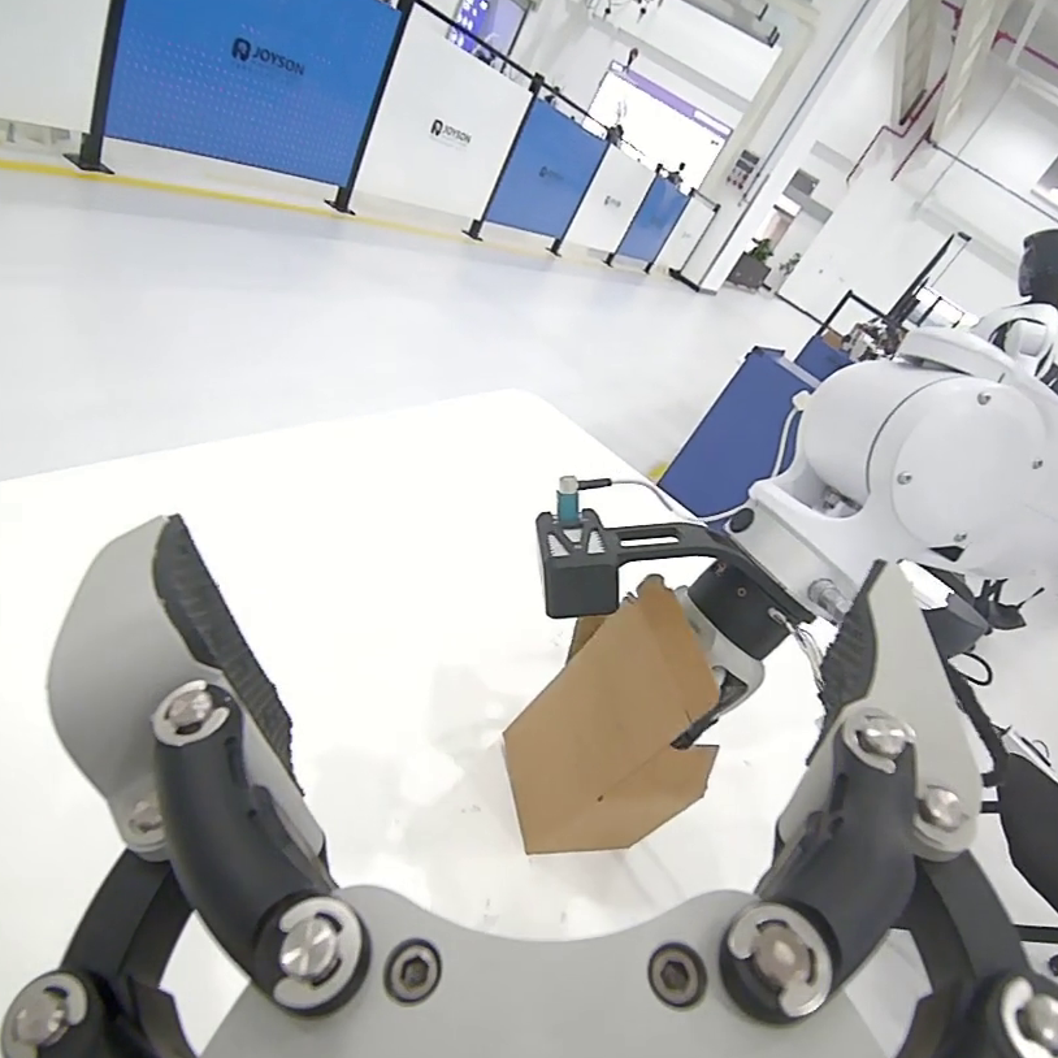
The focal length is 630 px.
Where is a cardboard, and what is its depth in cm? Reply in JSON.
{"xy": [594, 768], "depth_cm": 33.4}
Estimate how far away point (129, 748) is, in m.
0.080
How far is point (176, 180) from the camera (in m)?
2.664
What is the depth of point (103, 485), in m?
0.418
